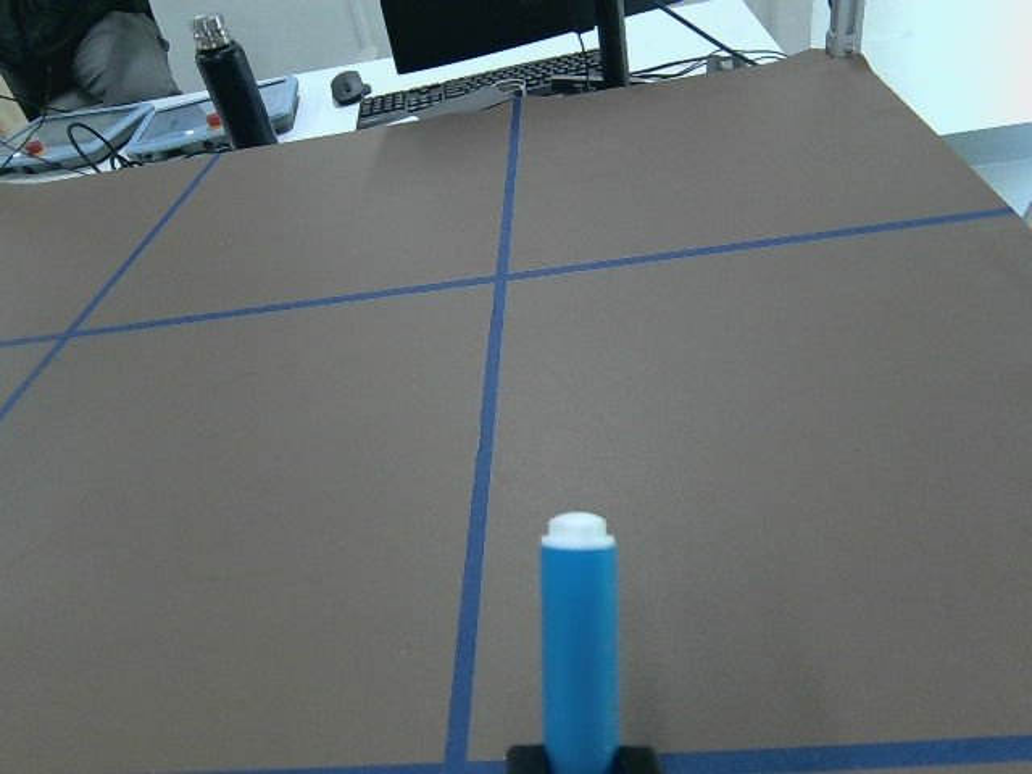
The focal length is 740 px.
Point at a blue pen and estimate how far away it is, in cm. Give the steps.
Position in the image: (578, 552)
Opposite edges: (542, 643), (616, 643)
Size in pixels = 616 - 542 = 74 px
Physical size ~ 1.7 cm
Depth = focal length * physical size / size in pixels = 740 * 1.7 / 74 = 17.0 cm
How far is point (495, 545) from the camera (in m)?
0.402
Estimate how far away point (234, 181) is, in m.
0.832
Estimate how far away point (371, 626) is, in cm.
37.3
